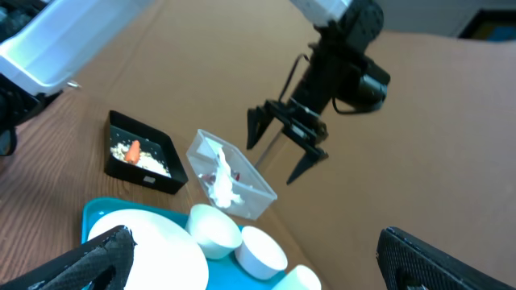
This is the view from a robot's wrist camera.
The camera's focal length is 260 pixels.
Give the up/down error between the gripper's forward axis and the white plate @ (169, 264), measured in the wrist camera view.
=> 278 mm down.
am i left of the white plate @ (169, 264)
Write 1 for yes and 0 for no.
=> 0
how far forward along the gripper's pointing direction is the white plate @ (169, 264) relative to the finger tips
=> 226 mm.
